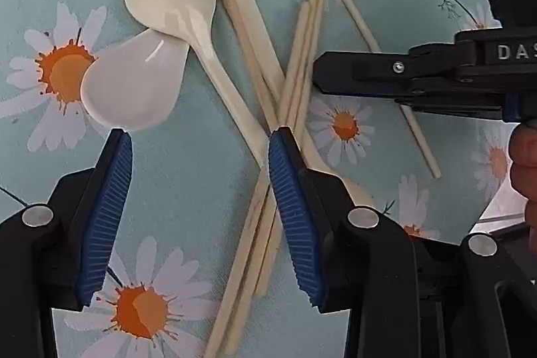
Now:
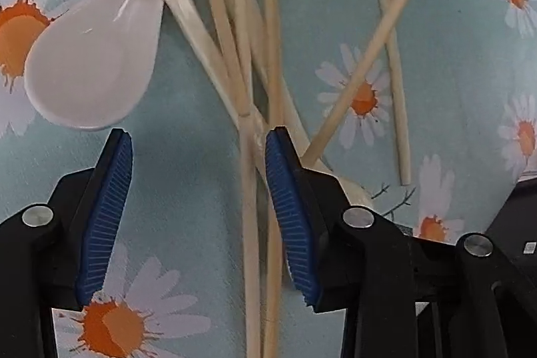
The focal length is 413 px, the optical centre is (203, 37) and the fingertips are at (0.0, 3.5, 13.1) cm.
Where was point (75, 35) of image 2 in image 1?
[115, 69]
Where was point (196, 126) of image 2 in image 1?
[214, 143]
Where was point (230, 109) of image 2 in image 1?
[242, 129]
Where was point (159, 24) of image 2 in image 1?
[184, 63]
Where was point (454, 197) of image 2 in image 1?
[429, 211]
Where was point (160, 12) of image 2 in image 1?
[185, 54]
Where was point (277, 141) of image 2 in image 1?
[281, 142]
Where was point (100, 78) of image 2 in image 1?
[134, 102]
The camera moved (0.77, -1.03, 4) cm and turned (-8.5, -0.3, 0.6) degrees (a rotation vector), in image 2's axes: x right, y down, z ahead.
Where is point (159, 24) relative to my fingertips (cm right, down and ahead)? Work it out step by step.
Same point in image 1: (184, 63)
Lens distortion: small
With the camera's turn undone = (184, 63) rotated by (8.5, 0.3, -0.6) degrees = (186, 2)
Disparity in x = 186 - 159 = 27 px
Pixels from centre = 186 - 203 = -17 px
Depth = (focal length × move right - pixels from centre × move ahead) / disparity = (413 × 0.77 - (-17) × 4) / 27 = (318.01 - (-68)) / 27 = 386.01 / 27 = 14.3 cm
Right of the camera = (x - centre x) × depth / focal length = (159 - 203) × 14.3 / 413 = -1.5 cm
Down from the camera = (y - centre y) × depth / focal length = (24 - 37) × 14.3 / 413 = -0.5 cm
From the fingertips = (right, down, depth) - fingertips = (-1.5, -0.5, 14.3) - (0.0, 3.5, 13.1) = (-1.5, -4.0, 1.2) cm
Would the fingertips close on that exact spot? no
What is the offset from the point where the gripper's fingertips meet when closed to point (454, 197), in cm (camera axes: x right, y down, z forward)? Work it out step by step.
Same point in image 1: (429, 211)
Lens distortion: noticeable, but triangulation still works here
With the camera's turn undone = (429, 211) rotated by (8.5, 0.3, -0.6) degrees = (422, 141)
Disparity in y = 141 - 197 = -56 px
Pixels from centre = 141 - 37 = 104 px
Depth = (focal length × move down - pixels from centre × move ahead) / disparity = (413 × (-1.03) - 104 × 4) / (-56) = (-425.39 - 416) / (-56) = -841.39 / (-56) = 15.0 cm
Right of the camera ≈ 11.2 cm
Down from the camera ≈ 7.2 cm
From the fingertips = (right, down, depth) - fingertips = (11.2, 7.2, 15.0) - (0.0, 3.5, 13.1) = (11.2, 3.7, 1.9) cm
Would the fingertips close on that exact spot? no
